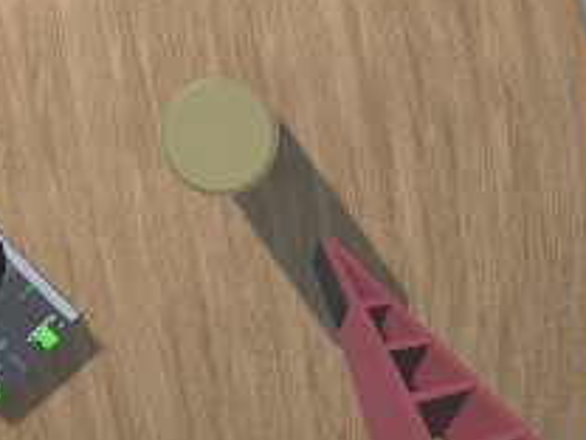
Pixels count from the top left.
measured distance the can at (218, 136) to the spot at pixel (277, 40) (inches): 5.7
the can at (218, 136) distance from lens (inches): 10.3
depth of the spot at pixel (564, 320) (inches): 17.1
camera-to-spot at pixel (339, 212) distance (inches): 15.7
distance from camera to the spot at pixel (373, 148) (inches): 15.3
